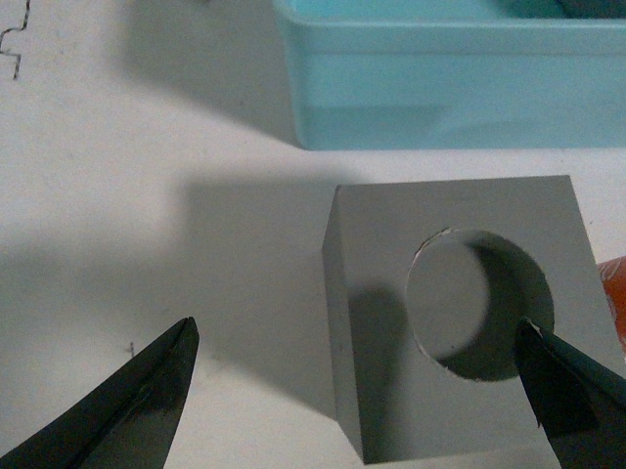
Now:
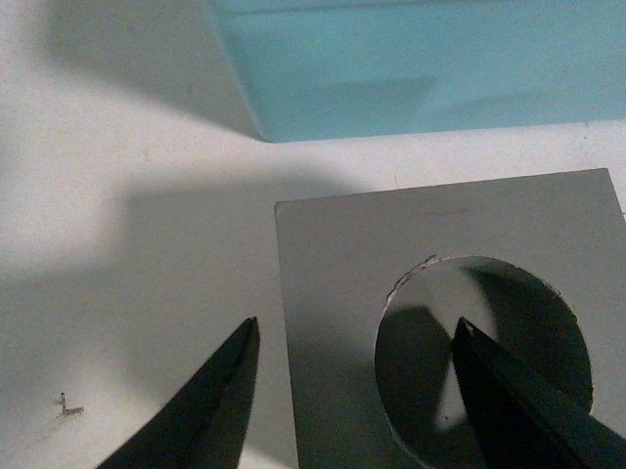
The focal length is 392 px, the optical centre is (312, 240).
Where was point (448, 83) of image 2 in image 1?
[456, 110]
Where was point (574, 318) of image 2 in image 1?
[543, 275]
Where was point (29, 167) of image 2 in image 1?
[108, 159]
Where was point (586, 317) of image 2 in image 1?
[551, 274]
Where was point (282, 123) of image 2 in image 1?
[322, 134]
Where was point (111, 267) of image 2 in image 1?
[175, 243]
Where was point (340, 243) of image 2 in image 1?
[383, 216]
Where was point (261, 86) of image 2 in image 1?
[315, 104]
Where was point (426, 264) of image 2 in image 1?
[443, 233]
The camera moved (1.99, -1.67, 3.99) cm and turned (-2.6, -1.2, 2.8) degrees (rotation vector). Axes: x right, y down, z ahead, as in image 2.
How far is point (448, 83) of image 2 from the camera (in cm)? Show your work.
Match in image 1: (456, 110)
Lens distortion: small
With the camera's turn undone = (456, 110) rotated by (2.6, 1.2, -2.8) degrees = (461, 82)
Disparity in x = 461 - 448 = 13 px
Pixels from centre = 461 - 312 = 149 px
Depth = (focal length * move right - pixels from centre * move ahead) / disparity = (392 * 1.99 - 149 * 3.99) / 13 = (780.08 - 594.51) / 13 = 185.57 / 13 = 14.3 cm
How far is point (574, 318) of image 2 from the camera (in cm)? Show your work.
Match in image 1: (543, 275)
Lens distortion: small
With the camera's turn undone = (543, 275) rotated by (2.6, 1.2, -2.8) degrees = (555, 246)
Disparity in y = 246 - 318 = -72 px
Pixels from centre = 246 - 240 = 6 px
Depth = (focal length * move down - pixels from centre * move ahead) / disparity = (392 * (-1.67) - 6 * 3.99) / (-72) = (-654.64 - 23.94) / (-72) = -678.58 / (-72) = 9.4 cm
